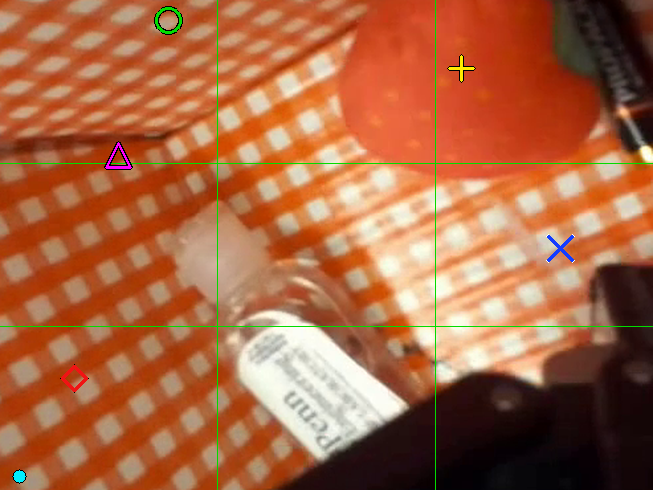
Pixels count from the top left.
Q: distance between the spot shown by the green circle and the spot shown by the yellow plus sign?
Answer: 0.057 meters
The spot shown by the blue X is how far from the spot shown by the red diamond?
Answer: 0.117 meters
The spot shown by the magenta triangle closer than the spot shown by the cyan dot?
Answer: No
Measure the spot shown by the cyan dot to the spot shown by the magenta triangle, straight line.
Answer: 0.084 meters
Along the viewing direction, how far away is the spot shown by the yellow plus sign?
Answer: 0.188 meters
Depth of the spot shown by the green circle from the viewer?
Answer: 0.192 meters
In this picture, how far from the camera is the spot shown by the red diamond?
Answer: 0.227 meters
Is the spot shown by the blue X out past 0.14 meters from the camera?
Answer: Yes
